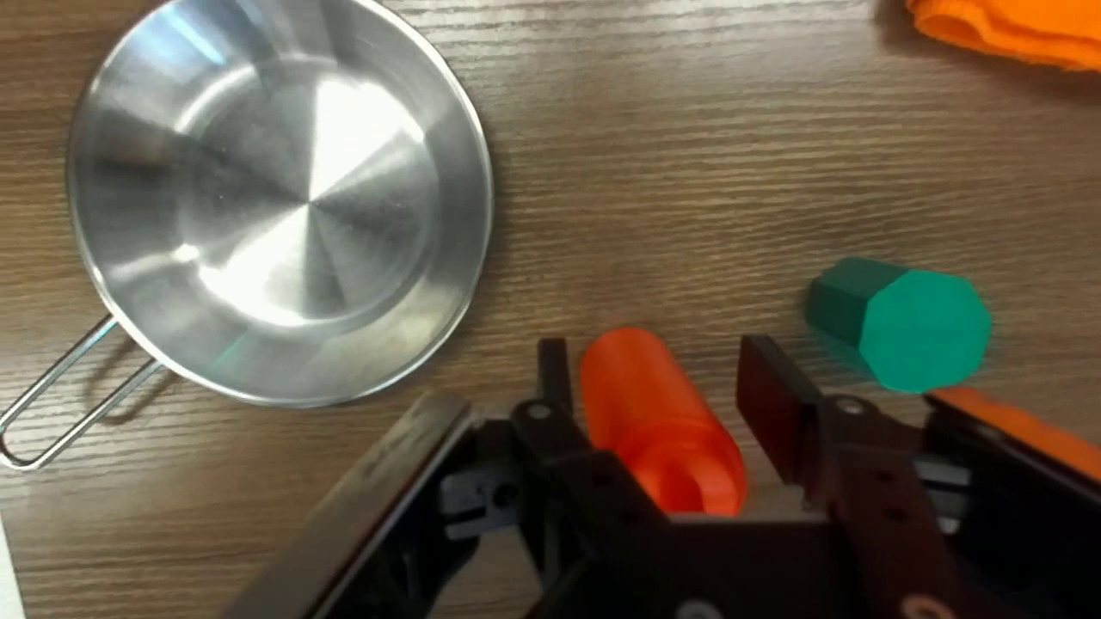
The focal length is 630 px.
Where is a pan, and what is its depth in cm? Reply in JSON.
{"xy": [280, 174], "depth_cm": 22.9}
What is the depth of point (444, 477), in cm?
10.8
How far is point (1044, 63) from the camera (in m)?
0.22
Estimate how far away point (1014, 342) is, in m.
0.24
